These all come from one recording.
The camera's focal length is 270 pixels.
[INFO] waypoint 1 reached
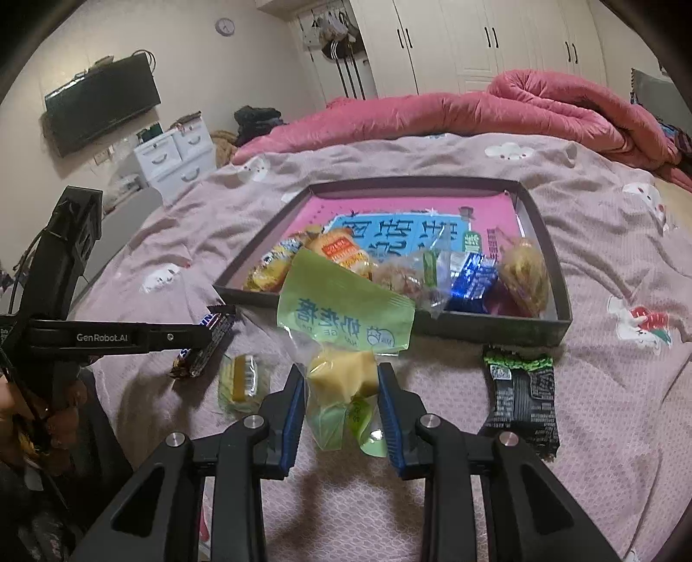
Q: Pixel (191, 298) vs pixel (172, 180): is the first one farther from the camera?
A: no
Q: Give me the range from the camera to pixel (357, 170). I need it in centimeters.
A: 40.6 cm
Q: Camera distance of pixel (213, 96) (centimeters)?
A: 148.8 cm
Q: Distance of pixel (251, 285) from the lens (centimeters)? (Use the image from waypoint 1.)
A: 23.6 cm
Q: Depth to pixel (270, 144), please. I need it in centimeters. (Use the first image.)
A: 66.7 cm
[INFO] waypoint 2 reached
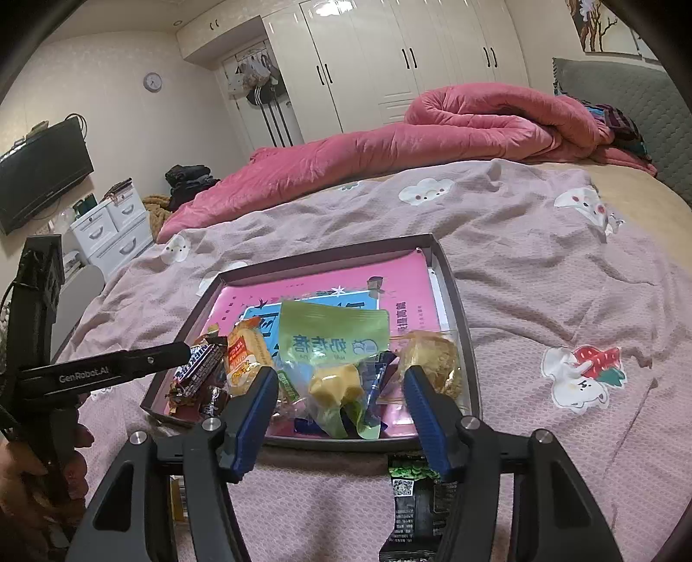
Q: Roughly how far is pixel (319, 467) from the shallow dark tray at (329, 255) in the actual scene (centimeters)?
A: 23.9 cm
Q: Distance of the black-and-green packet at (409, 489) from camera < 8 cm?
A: no
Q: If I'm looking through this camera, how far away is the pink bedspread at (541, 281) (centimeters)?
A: 20.9 cm
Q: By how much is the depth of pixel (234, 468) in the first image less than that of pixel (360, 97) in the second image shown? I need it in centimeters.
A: 183.7 cm
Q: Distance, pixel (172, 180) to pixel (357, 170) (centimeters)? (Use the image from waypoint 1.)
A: 133.1 cm
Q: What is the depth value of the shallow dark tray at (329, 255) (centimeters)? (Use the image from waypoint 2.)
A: 32.5 cm
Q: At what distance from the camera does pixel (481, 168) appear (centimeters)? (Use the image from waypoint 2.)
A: 37.6 cm
